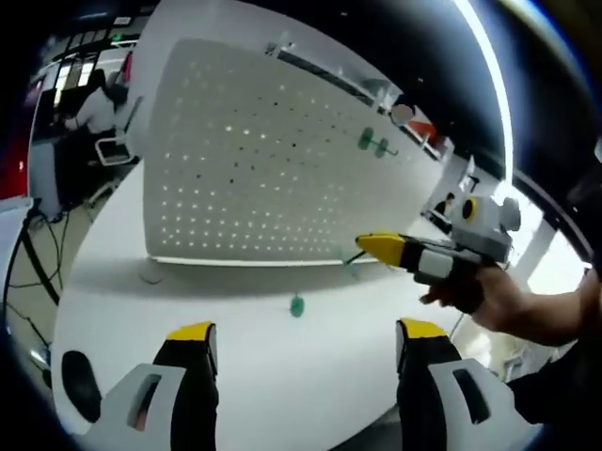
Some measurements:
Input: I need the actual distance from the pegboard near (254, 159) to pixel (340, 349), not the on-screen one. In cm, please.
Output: 34.9
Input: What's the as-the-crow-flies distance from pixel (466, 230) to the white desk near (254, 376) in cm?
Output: 32.5
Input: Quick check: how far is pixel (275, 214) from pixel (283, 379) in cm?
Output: 27.4
